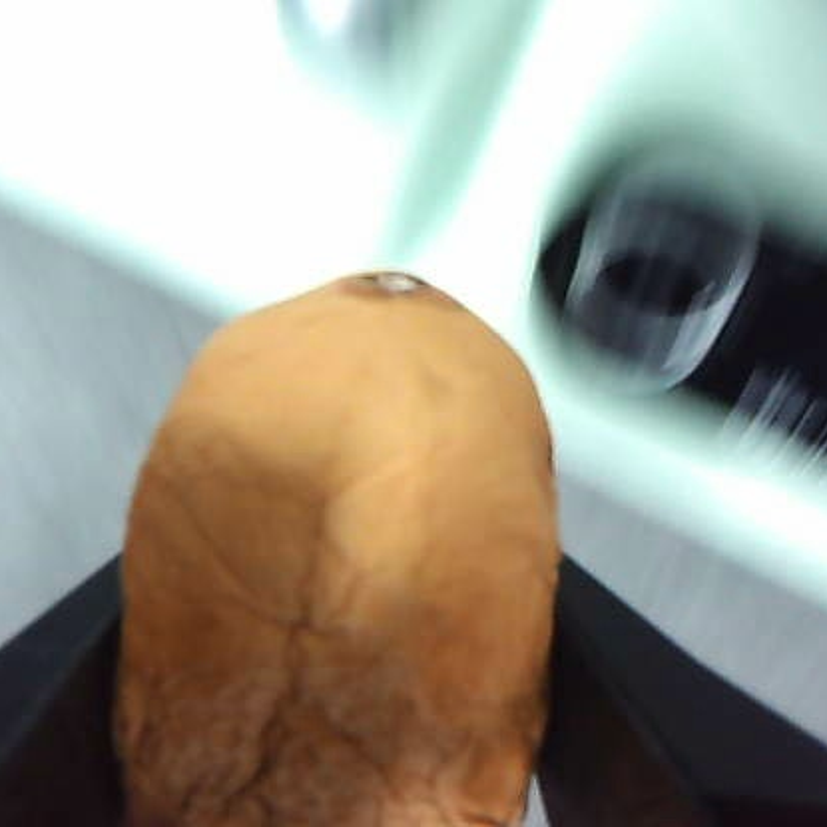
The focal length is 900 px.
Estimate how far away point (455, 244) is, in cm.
22.0
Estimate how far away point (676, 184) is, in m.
0.204
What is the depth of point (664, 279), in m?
0.190
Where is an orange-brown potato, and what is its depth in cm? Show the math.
Pixel: (341, 556)
Edge pixels: (126, 550), (558, 550)
Span in pixels = 558 − 126 = 432 px
True span ≈ 4.4 cm
Distance from the camera = focal length × true span ÷ span in pixels = 900 × 4.4 ÷ 432 = 9.2 cm
